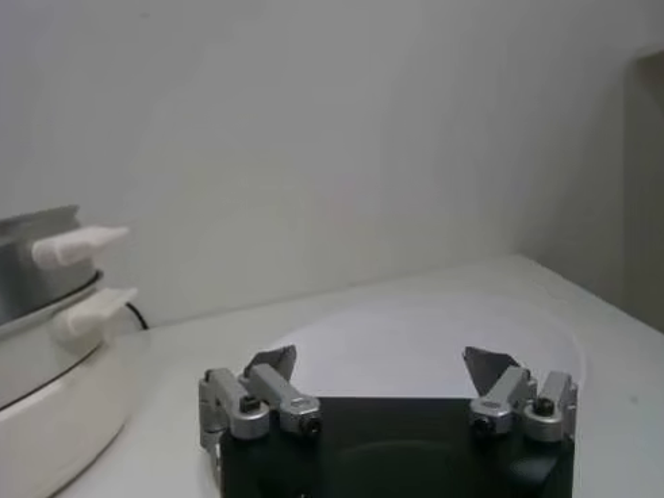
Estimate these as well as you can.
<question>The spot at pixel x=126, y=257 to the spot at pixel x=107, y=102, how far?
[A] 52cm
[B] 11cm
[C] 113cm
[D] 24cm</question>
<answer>[D]</answer>
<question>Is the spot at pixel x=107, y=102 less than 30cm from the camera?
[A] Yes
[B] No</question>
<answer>[B]</answer>
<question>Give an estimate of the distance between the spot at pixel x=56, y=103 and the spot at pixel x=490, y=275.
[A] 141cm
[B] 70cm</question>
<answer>[B]</answer>
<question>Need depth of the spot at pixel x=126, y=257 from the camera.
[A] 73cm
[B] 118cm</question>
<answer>[A]</answer>
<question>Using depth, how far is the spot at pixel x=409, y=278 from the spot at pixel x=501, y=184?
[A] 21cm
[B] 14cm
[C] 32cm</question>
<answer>[A]</answer>
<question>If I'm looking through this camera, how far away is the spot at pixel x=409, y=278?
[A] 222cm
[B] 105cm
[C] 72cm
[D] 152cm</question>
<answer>[C]</answer>
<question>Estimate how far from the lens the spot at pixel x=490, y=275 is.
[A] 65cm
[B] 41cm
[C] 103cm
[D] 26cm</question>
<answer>[A]</answer>
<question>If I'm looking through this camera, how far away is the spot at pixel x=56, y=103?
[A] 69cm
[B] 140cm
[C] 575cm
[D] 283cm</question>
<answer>[A]</answer>
